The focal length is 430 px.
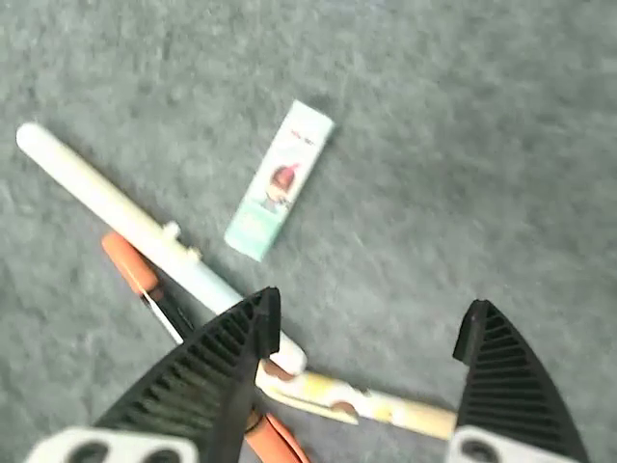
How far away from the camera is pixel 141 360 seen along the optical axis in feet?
0.626

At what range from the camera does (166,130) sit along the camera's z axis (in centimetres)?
18.0

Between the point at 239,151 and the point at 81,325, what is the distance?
0.102 meters

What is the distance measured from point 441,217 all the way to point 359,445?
0.108m

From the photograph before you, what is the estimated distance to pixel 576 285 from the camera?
18.8 cm

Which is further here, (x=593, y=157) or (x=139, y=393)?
(x=593, y=157)

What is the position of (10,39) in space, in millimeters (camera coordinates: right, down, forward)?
(-125, -79, 176)

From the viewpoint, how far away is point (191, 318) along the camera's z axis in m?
0.189

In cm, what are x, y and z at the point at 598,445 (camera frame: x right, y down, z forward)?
(12.7, 9.7, 19.6)

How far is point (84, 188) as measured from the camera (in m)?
0.173

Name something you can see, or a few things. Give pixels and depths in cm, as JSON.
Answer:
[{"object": "orange marker", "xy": [128, 262], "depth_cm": 17.8}, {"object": "yellow pen", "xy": [385, 411], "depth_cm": 18.7}, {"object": "small eraser", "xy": [280, 180], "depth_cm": 17.4}, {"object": "white pen", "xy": [115, 197], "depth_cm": 17.5}]

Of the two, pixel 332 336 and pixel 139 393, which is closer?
pixel 139 393

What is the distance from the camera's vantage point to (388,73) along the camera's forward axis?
17.8 centimetres

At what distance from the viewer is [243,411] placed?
99mm

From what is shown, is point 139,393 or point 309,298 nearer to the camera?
point 139,393

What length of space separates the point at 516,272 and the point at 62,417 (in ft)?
0.687

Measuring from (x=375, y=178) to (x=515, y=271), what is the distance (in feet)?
0.237

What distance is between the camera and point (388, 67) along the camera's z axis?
0.584 ft
